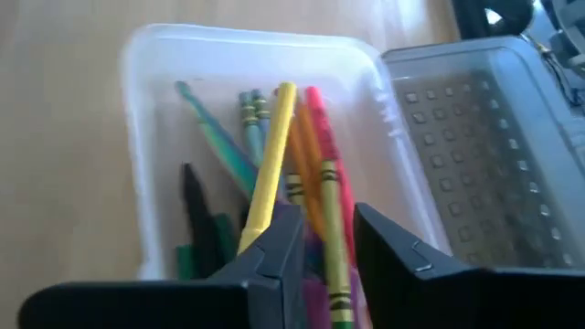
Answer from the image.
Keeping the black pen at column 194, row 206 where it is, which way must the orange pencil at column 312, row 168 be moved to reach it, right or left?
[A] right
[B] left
B
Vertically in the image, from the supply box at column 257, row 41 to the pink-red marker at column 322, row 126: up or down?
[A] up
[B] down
B
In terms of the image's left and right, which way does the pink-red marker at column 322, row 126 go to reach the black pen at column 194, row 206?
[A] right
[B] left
B
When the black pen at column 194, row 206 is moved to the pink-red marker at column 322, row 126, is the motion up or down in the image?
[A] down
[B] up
B
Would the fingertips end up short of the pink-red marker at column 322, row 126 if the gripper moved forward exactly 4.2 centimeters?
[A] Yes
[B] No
A
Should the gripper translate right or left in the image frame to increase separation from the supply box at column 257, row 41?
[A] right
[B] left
A
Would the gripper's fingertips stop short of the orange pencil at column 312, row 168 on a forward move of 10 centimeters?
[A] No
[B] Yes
A
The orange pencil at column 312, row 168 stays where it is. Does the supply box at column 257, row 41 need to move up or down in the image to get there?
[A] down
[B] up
A
